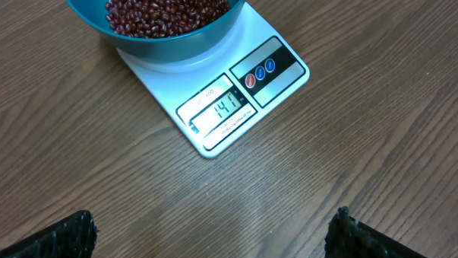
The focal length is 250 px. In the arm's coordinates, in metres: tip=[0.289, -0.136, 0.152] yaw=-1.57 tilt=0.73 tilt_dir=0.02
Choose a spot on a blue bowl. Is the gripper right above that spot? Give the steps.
Blue bowl: at (172, 49)
Going straight down, the gripper lands at: (216, 214)
Offset right in the picture ≈ -0.037 m
Offset up in the picture ≈ 0.129 m
Picture right, in the arm's axes = (cos(yaw), sin(yaw)) = (cos(-1.57), sin(-1.57)) = (0.001, -1.000)
Picture up, in the arm's axes = (-sin(yaw), cos(yaw)) = (1.000, 0.001)
Move = offset right × picture right + offset up × picture up = -0.037 × (0.001, -1.000) + 0.129 × (1.000, 0.001) = (0.129, 0.037) m
New position = tip + move = (0.289, -0.136) + (0.129, 0.037) = (0.418, -0.099) m
Distance to move = √(0.129² + 0.037²) = 0.134 m
Lined up (within 0.02 m)? 0.134 ≥ 0.02, so no
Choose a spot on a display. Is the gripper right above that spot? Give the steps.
Display: at (225, 106)
Going straight down, the gripper lands at: (216, 214)
Offset right in the picture ≈ 0.009 m
Offset up in the picture ≈ 0.109 m
Picture right, in the arm's axes = (cos(yaw), sin(yaw)) = (cos(-1.57), sin(-1.57)) = (0.001, -1.000)
Picture up, in the arm's axes = (-sin(yaw), cos(yaw)) = (1.000, 0.001)
Move = offset right × picture right + offset up × picture up = 0.009 × (0.001, -1.000) + 0.109 × (1.000, 0.001) = (0.109, -0.009) m
New position = tip + move = (0.289, -0.136) + (0.109, -0.009) = (0.398, -0.145) m
Distance to move = √(0.109² + (-0.009)²) = 0.109 m
Lined up (within 0.02 m)? 0.109 ≥ 0.02, so no
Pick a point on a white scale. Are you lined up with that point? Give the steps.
White scale: at (217, 90)
Going straight down, the gripper lands at: (216, 214)
Offset right in the picture ≈ 0.000 m
Offset up in the picture ≈ 0.125 m
Picture right, in the arm's axes = (cos(yaw), sin(yaw)) = (cos(-1.57), sin(-1.57)) = (0.001, -1.000)
Picture up, in the arm's axes = (-sin(yaw), cos(yaw)) = (1.000, 0.001)
Move = offset right × picture right + offset up × picture up = 0.000 × (0.001, -1.000) + 0.125 × (1.000, 0.001) = (0.125, 0.000) m
New position = tip + move = (0.289, -0.136) + (0.125, 0.000) = (0.414, -0.136) m
Distance to move = √(0.125² + 0.000²) = 0.125 m
Lined up (within 0.02 m)? 0.125 ≥ 0.02, so no
